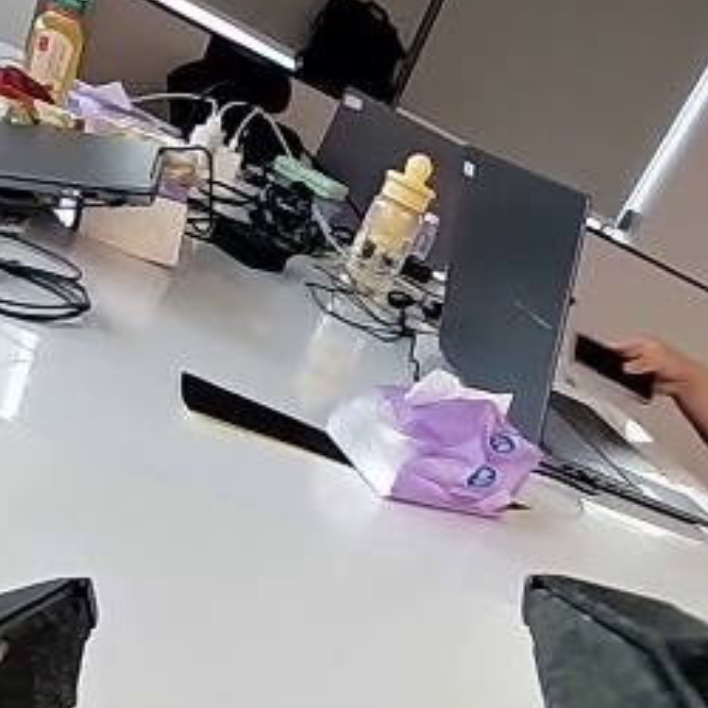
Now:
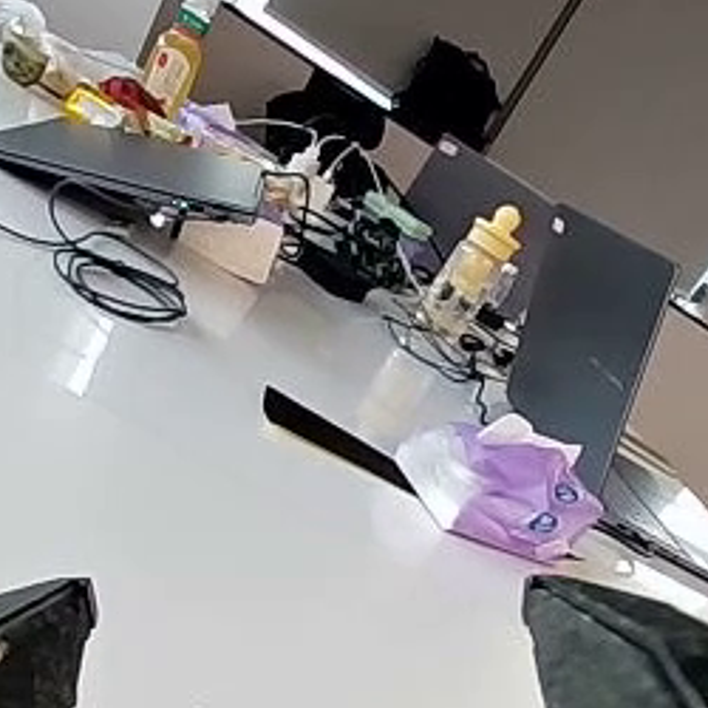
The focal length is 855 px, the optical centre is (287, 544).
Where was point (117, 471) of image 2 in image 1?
[22, 485]
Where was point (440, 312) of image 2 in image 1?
[364, 272]
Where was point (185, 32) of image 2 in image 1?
[63, 12]
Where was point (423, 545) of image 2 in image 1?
[365, 516]
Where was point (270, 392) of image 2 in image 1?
[186, 378]
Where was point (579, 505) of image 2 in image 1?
[517, 454]
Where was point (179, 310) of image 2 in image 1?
[83, 304]
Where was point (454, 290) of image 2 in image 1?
[375, 247]
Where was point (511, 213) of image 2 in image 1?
[422, 162]
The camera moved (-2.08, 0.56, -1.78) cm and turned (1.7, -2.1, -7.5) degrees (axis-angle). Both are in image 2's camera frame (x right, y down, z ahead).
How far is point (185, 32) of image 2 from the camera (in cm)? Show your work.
In image 1: (63, 12)
Lens distortion: small
Without the rotation = (63, 12) rotated by (-1.7, 2.1, 7.5) degrees = (167, 28)
Disparity in x = 167 - 185 = -18 px
Pixels from centre = 167 - 287 = -120 px
Depth = (focal length * move right - pixels from centre * move ahead) / disparity = (855 * (-2.08) - (-120) * (-1.78)) / (-18) = (-1778.4 - 213.6) / (-18) = -1992 / (-18) = 110.7 cm
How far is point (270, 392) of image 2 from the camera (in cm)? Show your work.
In image 1: (186, 378)
Lens distortion: small
Without the rotation = (186, 378) rotated by (-1.7, 2.1, 7.5) degrees = (239, 395)
Disparity in x = 239 - 270 = -31 px
Pixels from centre = 239 - 287 = -48 px
Depth = (focal length * move right - pixels from centre * move ahead) / disparity = (855 * (-2.08) - (-48) * (-1.78)) / (-31) = (-1778.4 - 85.44) / (-31) = -1863.84 / (-31) = 60.1 cm
